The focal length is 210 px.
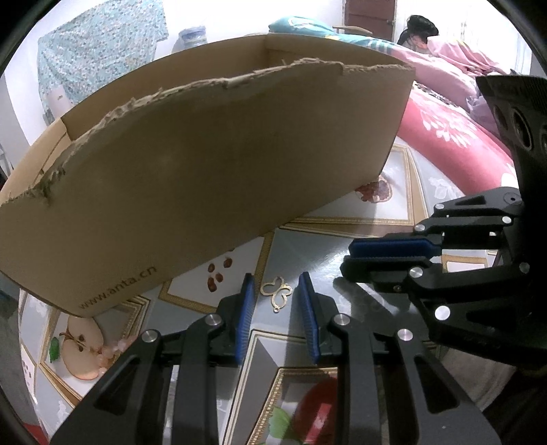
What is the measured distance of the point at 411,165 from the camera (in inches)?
7.90

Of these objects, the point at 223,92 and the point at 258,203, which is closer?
the point at 223,92

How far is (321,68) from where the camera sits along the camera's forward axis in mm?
68

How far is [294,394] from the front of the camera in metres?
0.09

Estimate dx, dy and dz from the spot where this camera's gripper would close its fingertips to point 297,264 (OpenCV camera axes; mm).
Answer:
(16, -12, 9)

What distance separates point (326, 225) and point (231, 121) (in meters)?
0.11

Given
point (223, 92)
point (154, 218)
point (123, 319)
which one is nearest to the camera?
point (223, 92)

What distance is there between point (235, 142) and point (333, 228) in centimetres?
10.2

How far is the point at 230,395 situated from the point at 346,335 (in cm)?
7.8

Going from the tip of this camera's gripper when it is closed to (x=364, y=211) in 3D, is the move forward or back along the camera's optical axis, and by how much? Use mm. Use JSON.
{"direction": "forward", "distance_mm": 33}

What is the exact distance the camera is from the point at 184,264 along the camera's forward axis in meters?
0.13

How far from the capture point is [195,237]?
11.4 cm

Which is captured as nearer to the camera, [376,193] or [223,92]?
[223,92]

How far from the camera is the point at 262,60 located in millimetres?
225

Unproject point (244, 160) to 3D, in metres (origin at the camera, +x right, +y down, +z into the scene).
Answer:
(-0.013, -0.032, 0.092)

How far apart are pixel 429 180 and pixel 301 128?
7.42 inches

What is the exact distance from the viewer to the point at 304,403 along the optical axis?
0.09 metres

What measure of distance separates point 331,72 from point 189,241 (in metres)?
0.12

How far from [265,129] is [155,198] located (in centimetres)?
5.6

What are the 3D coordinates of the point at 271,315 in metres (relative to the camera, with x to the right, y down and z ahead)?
(-0.002, 0.051, 0.120)

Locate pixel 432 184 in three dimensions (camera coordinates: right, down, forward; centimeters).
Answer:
(17.8, -5.2, 18.2)

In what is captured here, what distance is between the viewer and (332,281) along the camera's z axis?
0.13 metres

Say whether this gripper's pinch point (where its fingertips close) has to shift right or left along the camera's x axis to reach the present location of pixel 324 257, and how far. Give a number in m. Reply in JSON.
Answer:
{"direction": "right", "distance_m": 0.035}

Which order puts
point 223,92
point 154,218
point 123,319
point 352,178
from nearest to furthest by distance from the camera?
1. point 223,92
2. point 154,218
3. point 123,319
4. point 352,178

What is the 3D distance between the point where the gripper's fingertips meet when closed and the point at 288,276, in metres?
0.01

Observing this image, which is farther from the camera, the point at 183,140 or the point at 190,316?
the point at 190,316

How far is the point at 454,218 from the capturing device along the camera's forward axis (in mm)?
92
